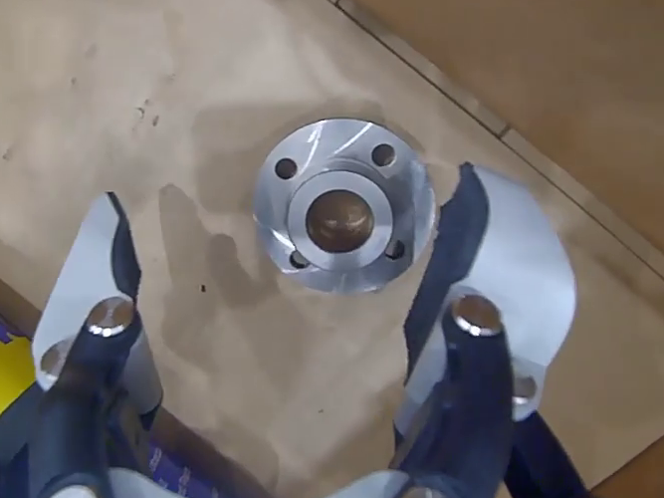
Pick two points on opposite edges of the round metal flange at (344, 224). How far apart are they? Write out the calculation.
Physical span ≈ 5.3 cm
Edge pixels: (344, 119), (344, 293)
Span in pixels = 293 − 119 = 174 px
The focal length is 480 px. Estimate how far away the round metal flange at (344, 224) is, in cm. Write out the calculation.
Distance = focal length × physical span / span in pixels = 480 × 5.3 / 174 = 14.6 cm
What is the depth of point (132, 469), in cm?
7.3
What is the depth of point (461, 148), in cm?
13.7
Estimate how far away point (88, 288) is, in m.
0.096
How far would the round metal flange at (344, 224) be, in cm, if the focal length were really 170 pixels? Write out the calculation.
Distance = focal length × physical span / span in pixels = 170 × 5.3 / 174 = 5.2 cm
